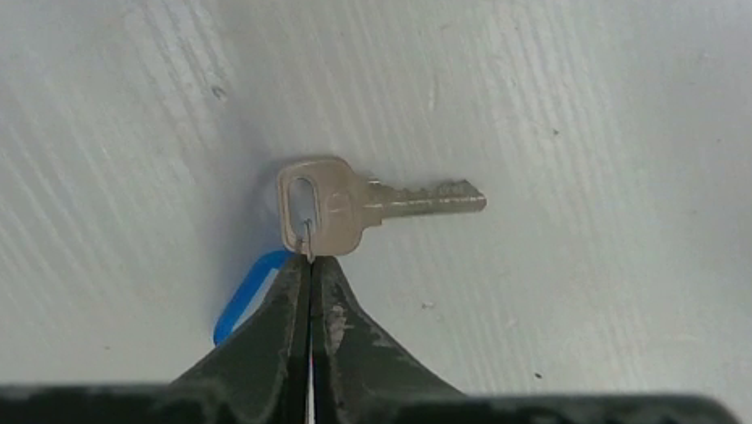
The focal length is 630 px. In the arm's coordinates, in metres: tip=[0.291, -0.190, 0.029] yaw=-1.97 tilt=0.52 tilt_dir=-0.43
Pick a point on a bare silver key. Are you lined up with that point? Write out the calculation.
Bare silver key: pixel (351, 203)
Spot straight below the gripper: (309, 242)
Offset right in the picture ~ 0.011 m
Offset up in the picture ~ 0.011 m
Picture right, in the arm's axes = (cos(yaw), sin(yaw)) = (cos(-1.97), sin(-1.97)) = (-0.389, -0.921)
Picture up, in the arm's axes = (-sin(yaw), cos(yaw)) = (0.921, -0.389)
Move = offset right * picture right + offset up * picture up = 0.011 * (-0.389, -0.921) + 0.011 * (0.921, -0.389) = (0.006, -0.014) m
New position = tip + move = (0.291, -0.190) + (0.006, -0.014) = (0.297, -0.204) m
Length of the move = sqrt(0.006**2 + (-0.014)**2) = 0.015 m
Lined up (within 0.02 m)? 0.015 < 0.02, so yes
